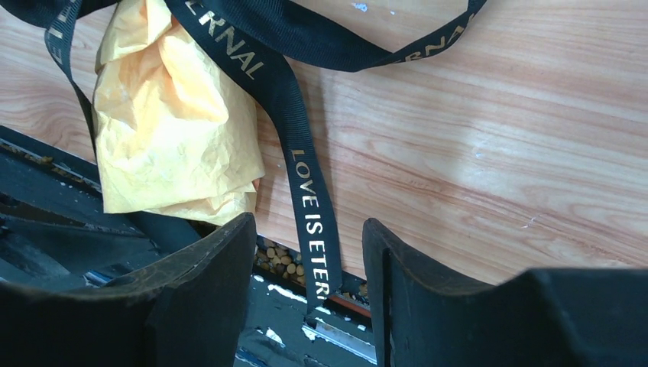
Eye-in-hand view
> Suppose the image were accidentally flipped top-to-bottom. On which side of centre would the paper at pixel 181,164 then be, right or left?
Left
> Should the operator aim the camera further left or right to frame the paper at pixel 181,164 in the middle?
Left
